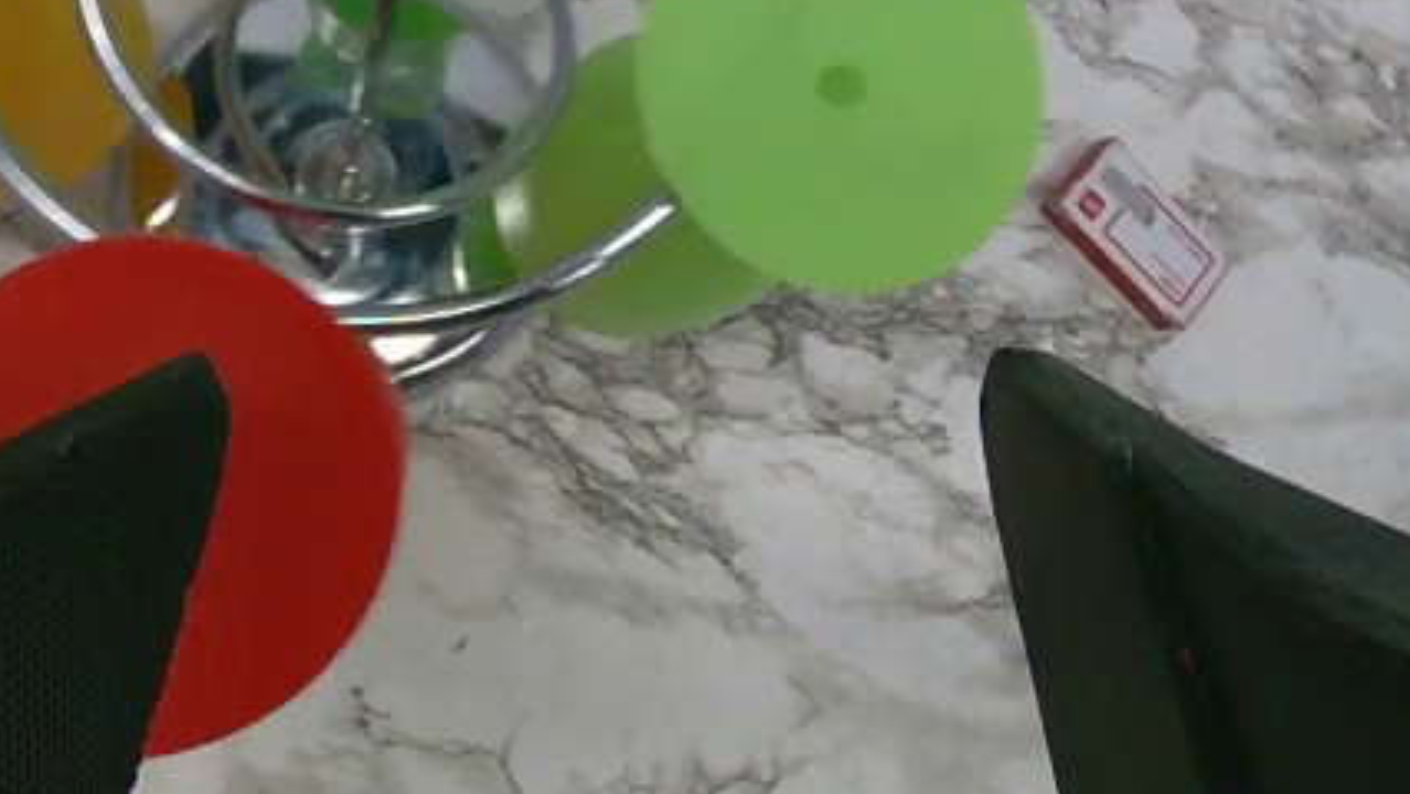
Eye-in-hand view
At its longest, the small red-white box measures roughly 7.4 centimeters.
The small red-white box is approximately 4.0 centimeters in width.
